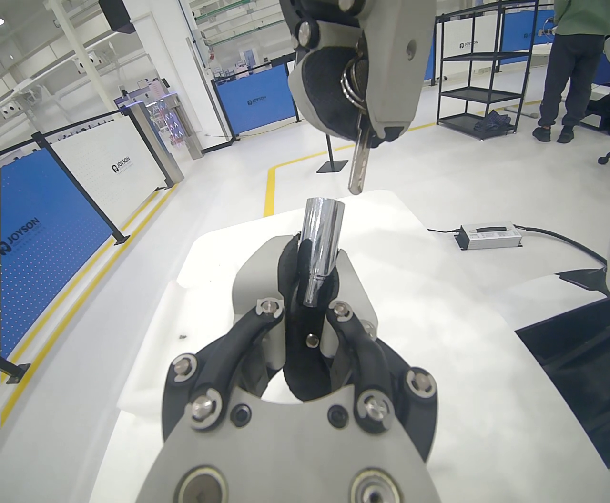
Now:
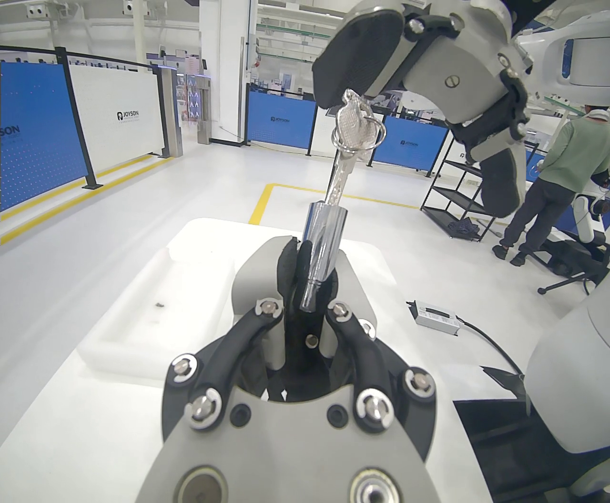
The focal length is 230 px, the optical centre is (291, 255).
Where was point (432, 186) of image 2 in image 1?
[441, 93]
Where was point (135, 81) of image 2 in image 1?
[116, 130]
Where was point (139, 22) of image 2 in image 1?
[94, 75]
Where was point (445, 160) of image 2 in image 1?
[443, 58]
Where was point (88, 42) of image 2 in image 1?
[64, 114]
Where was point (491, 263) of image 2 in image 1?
[536, 151]
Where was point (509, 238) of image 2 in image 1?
[547, 115]
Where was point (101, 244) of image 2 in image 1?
[147, 287]
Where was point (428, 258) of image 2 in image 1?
[463, 173]
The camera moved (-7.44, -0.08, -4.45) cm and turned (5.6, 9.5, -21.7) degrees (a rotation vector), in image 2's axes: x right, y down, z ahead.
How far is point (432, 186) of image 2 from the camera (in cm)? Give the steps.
In image 1: (441, 93)
Lens distortion: too large to triangulate
Depth ≈ 275.7 cm
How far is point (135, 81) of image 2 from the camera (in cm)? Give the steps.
In image 1: (116, 130)
Lens distortion: too large to triangulate
Depth ≈ 249.2 cm
